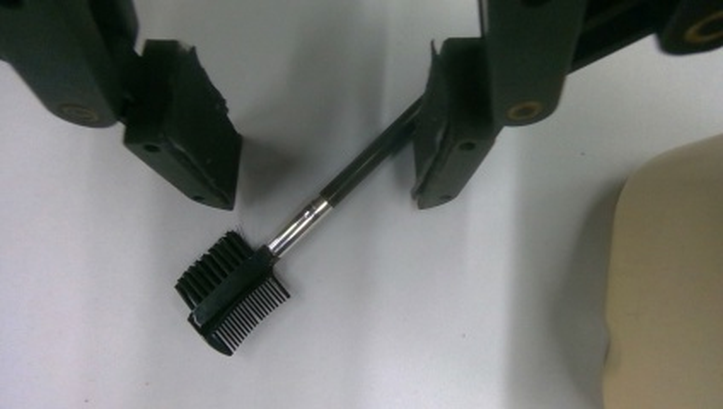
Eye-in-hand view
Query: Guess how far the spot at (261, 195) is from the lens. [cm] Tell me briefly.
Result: I'd say 10.6 cm.
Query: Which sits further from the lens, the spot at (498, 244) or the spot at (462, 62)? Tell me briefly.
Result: The farther one is the spot at (498, 244).
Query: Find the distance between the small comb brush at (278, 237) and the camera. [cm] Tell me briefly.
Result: Roughly 10.5 cm from the viewpoint.
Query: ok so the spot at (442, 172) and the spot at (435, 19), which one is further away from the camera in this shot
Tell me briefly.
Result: The spot at (435, 19).
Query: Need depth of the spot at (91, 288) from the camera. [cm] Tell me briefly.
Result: That's 10.5 cm.
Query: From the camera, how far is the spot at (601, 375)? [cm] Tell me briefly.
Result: Somewhere near 10.1 cm.
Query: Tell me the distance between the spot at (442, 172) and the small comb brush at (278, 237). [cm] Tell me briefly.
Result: Straight line: 5.1 cm.
